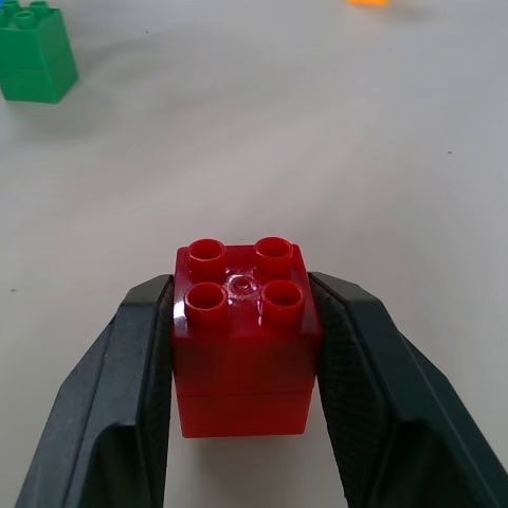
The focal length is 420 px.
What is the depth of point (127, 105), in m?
0.229
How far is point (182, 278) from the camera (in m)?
0.096
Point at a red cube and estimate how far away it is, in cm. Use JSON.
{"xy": [242, 338], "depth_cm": 8.0}
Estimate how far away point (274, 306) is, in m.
0.080
